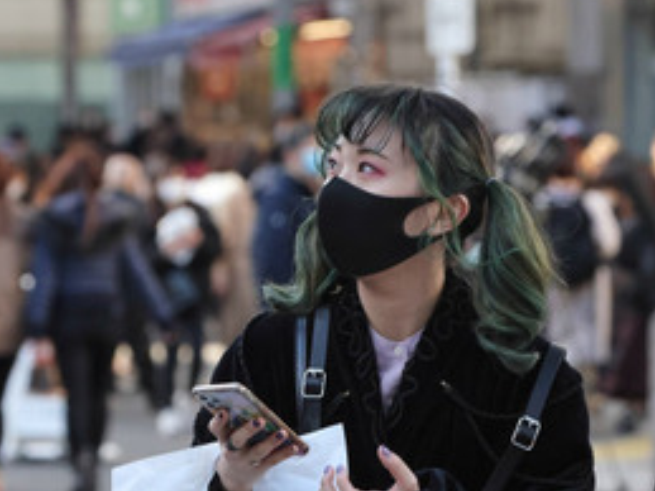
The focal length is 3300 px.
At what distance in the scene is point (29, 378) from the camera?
21.3 meters

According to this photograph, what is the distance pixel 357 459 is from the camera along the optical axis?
470 cm

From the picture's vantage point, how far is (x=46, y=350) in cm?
2136

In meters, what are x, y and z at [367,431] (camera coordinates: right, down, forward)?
(0.06, 0.26, 4.70)

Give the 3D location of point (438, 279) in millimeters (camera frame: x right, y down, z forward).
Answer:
(161, 49, 4800)

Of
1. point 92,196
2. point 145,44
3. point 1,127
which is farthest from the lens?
point 1,127

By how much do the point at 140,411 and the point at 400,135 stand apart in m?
20.9

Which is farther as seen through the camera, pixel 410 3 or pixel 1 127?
pixel 1 127

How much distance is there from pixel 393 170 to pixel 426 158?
0.17 feet

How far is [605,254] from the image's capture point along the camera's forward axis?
22.4 m

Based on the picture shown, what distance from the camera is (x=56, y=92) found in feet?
243

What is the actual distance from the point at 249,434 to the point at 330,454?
0.42 feet

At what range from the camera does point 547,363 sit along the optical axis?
4.70m

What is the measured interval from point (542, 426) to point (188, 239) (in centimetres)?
1875

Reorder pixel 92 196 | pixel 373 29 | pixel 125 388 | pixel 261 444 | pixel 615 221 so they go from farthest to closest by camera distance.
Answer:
pixel 373 29 > pixel 125 388 > pixel 615 221 > pixel 92 196 > pixel 261 444

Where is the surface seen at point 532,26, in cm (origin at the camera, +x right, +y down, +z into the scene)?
(307, -328, 4952)

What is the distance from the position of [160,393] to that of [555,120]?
5790 mm

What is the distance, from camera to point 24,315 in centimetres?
1719

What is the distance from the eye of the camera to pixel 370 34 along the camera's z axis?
48325 mm

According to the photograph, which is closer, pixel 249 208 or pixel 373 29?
pixel 249 208

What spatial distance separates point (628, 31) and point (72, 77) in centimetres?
1049

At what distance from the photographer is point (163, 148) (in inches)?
1145

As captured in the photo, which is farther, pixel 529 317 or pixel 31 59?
pixel 31 59
